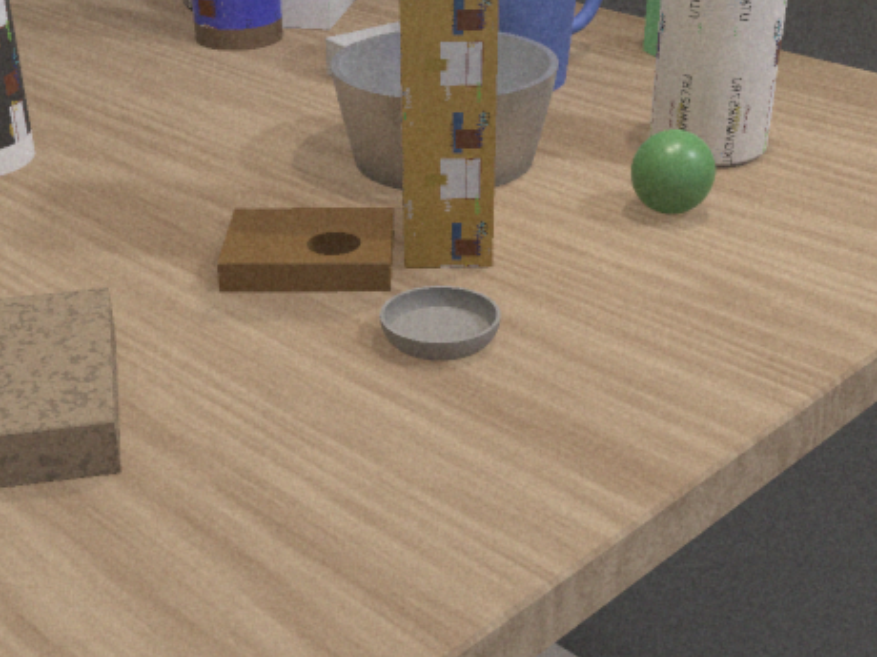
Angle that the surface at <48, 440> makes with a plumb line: 0°
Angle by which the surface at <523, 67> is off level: 79°
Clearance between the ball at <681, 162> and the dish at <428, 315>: 132mm
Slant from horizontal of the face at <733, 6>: 90°
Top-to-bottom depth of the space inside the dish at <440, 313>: 9mm
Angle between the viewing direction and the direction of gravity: 61°
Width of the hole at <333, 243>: 26mm
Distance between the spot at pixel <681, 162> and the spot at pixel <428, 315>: 165mm
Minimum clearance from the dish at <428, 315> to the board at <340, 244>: 23mm
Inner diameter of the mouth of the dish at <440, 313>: 49mm
